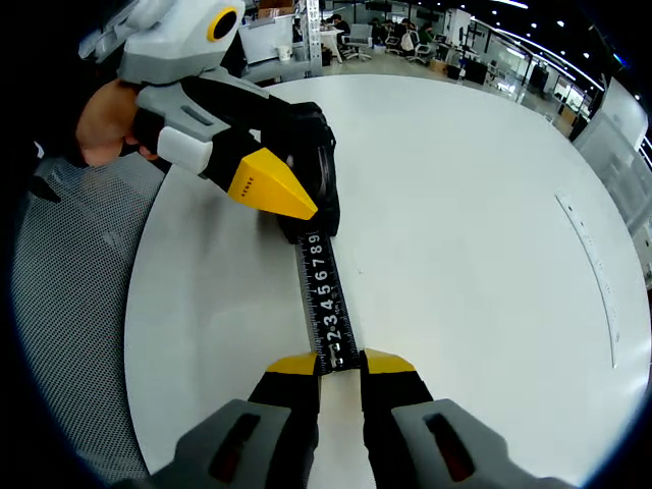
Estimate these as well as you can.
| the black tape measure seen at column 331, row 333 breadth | 0.9 in |
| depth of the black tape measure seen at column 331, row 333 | 4.7 in |
